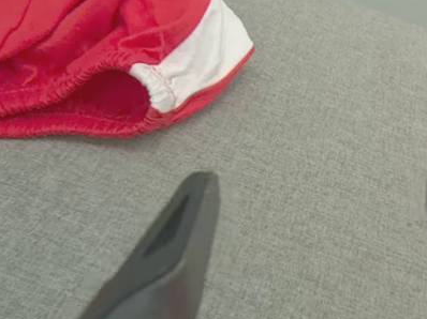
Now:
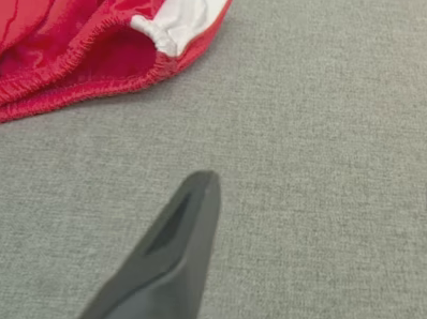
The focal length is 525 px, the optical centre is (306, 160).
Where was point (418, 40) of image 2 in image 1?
out of view
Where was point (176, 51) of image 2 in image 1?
[173, 105]
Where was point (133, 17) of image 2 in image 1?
[135, 65]
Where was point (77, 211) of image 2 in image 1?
[14, 268]
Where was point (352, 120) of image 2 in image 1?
[337, 227]
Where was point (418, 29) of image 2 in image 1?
out of view
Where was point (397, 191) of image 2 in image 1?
out of view
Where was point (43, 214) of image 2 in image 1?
out of view
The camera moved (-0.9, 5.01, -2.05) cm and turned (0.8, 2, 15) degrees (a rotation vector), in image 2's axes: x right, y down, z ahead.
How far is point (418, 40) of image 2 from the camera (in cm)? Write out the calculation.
Match in image 1: out of view, so can't triangulate
Depth ≈ 32.4 cm
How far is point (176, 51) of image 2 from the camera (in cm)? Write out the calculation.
Match in image 1: (173, 105)
Lens distortion: small
With the camera's turn undone = (173, 105) rotated by (-0.8, -2, -15) degrees = (145, 151)
Shift in y = 151 - 51 = 100 px
Pixels from centre = 151 - 160 = -9 px
Depth = (focal length × move down - pixels from centre × move ahead) / shift = (525 × 5.01 - (-9) × (-2.05)) / 100 = (2630.25 - 18.45) / 100 = 2611.8 / 100 = 26.1 cm
